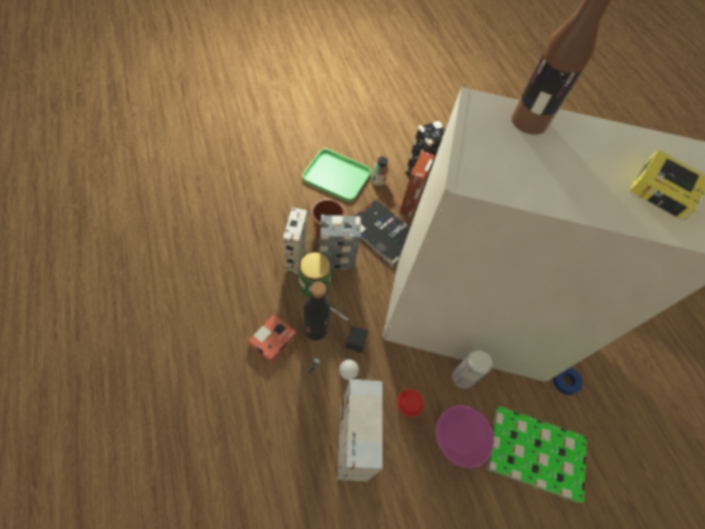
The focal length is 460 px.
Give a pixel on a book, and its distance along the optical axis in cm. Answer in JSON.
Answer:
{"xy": [382, 232], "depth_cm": 129.6}

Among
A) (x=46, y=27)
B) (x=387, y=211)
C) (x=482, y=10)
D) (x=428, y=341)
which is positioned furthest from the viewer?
(x=482, y=10)

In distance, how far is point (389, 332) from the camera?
3.644ft

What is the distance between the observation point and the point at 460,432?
1.060 m

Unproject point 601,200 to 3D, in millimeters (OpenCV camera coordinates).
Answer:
(361, -92, 666)

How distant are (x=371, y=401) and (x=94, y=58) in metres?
1.540

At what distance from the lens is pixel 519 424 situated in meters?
1.065

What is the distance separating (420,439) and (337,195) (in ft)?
2.317

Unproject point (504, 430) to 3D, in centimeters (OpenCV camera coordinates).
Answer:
(34.5, 37.8, 105.5)

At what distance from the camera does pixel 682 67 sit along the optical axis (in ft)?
6.100

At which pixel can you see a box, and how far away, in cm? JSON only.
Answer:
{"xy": [272, 338], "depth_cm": 110.1}

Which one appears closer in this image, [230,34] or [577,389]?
[577,389]

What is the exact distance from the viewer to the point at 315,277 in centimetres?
110.0

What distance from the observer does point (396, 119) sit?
1558 millimetres

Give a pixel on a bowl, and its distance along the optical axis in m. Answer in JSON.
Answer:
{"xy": [465, 437], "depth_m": 1.055}

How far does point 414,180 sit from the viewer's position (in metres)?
1.224

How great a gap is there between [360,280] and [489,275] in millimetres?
485

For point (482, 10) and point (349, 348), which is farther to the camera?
point (482, 10)

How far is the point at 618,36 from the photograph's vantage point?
1933 mm

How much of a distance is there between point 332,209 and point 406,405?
55.4cm
